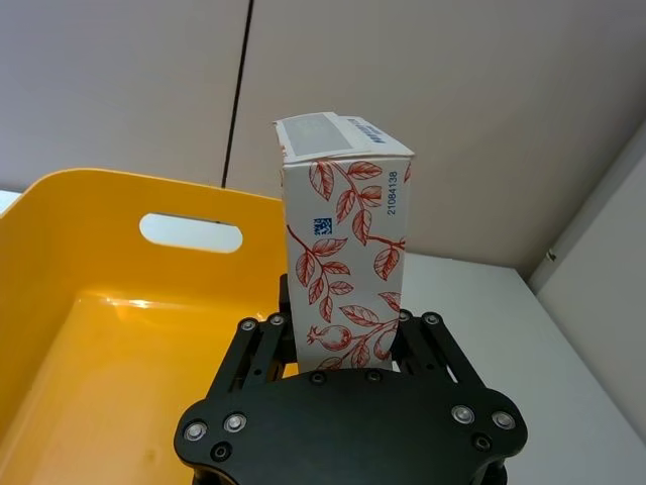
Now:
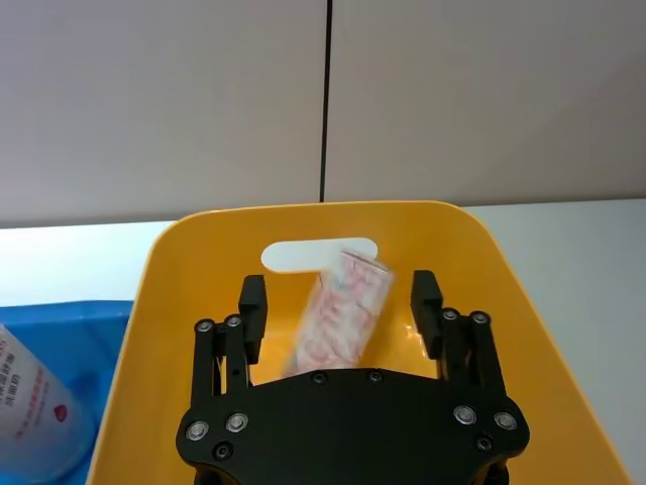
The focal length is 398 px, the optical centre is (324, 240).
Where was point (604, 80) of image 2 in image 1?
[460, 159]
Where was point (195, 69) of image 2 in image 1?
[140, 67]
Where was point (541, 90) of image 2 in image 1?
[415, 155]
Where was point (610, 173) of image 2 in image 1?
[468, 238]
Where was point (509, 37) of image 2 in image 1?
[391, 108]
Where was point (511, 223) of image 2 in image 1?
hidden
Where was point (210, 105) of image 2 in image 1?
[146, 101]
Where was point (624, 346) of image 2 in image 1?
hidden
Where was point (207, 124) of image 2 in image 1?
[140, 116]
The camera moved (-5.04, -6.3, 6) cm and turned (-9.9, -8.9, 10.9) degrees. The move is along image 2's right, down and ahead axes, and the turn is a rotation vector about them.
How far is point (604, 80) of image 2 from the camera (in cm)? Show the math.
In image 1: (460, 159)
Lens distortion: small
Without the rotation = (460, 159) rotated by (9.9, 8.9, -10.9) degrees = (516, 41)
Disparity in x = 516 - 604 = -88 px
Pixels from centre = 516 - 324 = 192 px
Depth = (focal length · move right - pixels from centre · move ahead) / disparity = (398 · (-5.04) - 192 · 6) / (-88) = (-2005.92 - 1152) / (-88) = -3157.92 / (-88) = 35.9 cm
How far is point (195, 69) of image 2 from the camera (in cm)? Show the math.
In image 1: (140, 67)
Lens distortion: small
Without the rotation = (140, 67) rotated by (9.9, 8.9, -10.9) degrees = (163, 28)
Disparity in y = 28 - 69 = -41 px
Pixels from centre = 28 - 240 = -212 px
Depth = (focal length · move down - pixels from centre · move ahead) / disparity = (398 · (-6.3) - (-212) · 6) / (-41) = (-2507.4 - (-1272)) / (-41) = -1235.4 / (-41) = 30.1 cm
